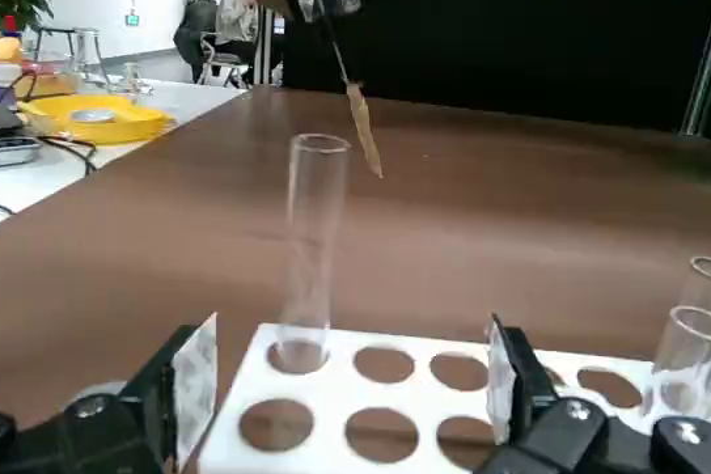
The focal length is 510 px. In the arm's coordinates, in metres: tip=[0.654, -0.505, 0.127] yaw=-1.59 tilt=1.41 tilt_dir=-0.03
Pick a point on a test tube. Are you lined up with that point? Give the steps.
Test tube: pixel (318, 155)
Going straight down, the gripper lands at: (346, 415)
Offset right in the picture ≈ -0.017 m
Offset up in the picture ≈ 0.031 m
Picture right, in the arm's axes = (cos(yaw), sin(yaw)) = (cos(-1.59), sin(-1.59)) = (-0.019, -1.000)
Picture up, in the arm's axes = (-sin(yaw), cos(yaw)) = (1.000, -0.019)
Move = offset right × picture right + offset up × picture up = -0.017 × (-0.019, -1.000) + 0.031 × (1.000, -0.019) = (0.031, 0.016) m
New position = tip + move = (0.654, -0.505) + (0.031, 0.016) = (0.685, -0.489) m
Distance to move = √(0.031² + 0.016²) = 0.035 m
Lined up (within 0.02 m)? 0.035 ≥ 0.02, so no
